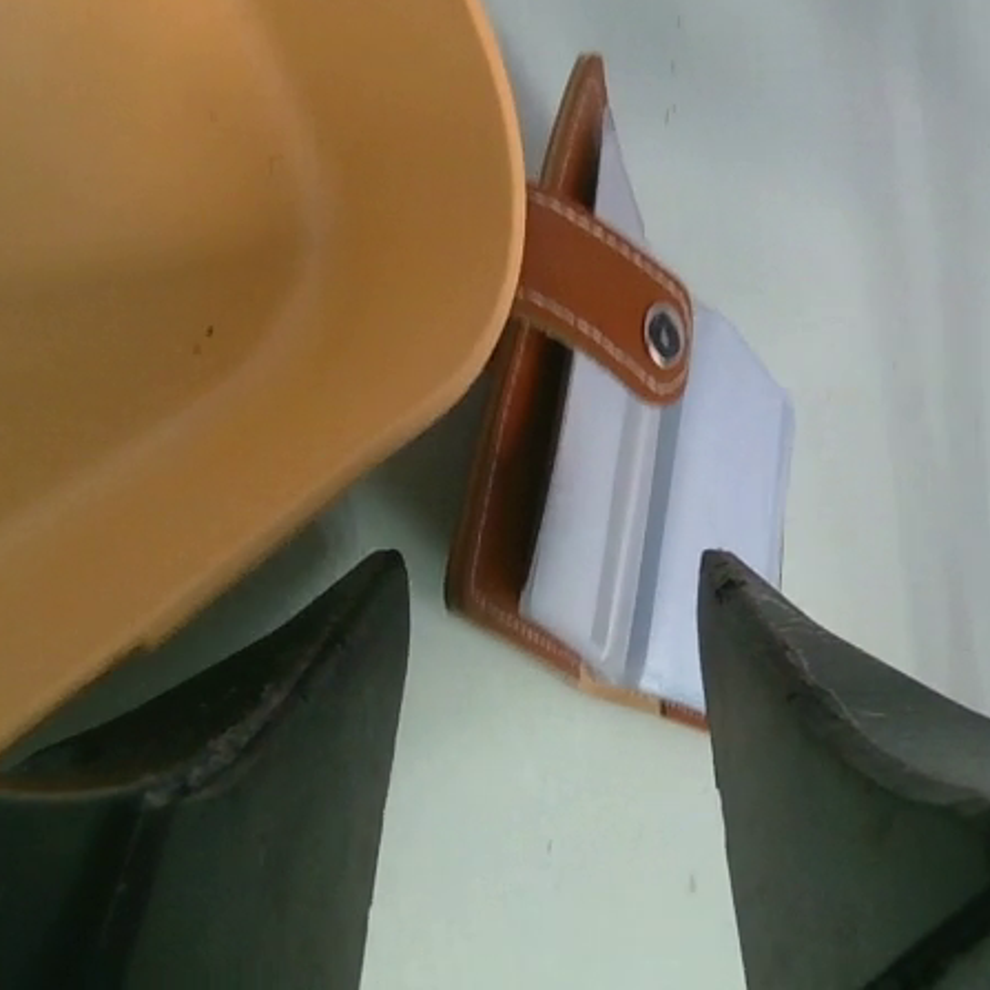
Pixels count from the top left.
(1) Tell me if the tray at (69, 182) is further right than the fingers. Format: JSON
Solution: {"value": false}
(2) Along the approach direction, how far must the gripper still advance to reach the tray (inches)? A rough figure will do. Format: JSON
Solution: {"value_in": 1}
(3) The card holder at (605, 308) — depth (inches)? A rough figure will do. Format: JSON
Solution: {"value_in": 6}
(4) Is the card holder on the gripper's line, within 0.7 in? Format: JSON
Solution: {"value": false}
